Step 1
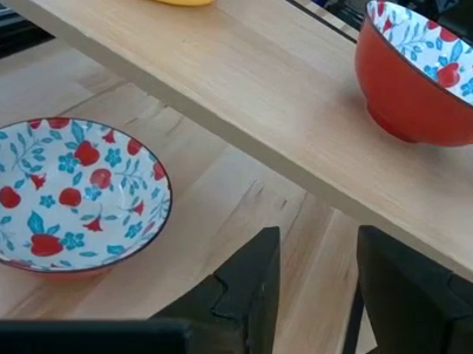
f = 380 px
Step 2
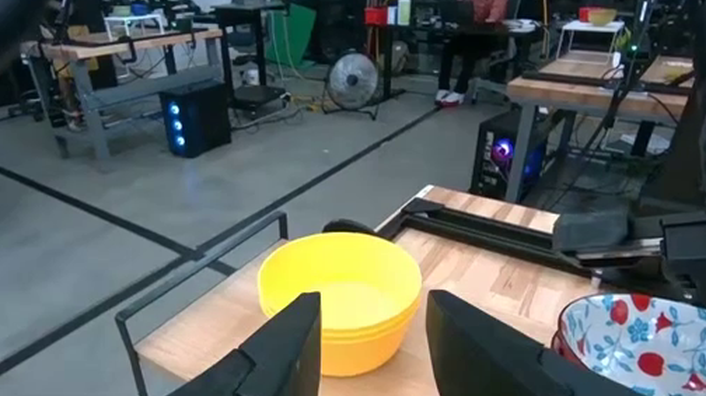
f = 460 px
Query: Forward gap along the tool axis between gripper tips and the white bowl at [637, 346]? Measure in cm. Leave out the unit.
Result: 14.7
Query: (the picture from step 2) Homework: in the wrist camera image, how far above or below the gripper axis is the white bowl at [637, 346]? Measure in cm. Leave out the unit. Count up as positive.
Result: -10.7
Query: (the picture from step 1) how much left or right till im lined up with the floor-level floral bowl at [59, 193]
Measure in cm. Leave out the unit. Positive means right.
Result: -17.5
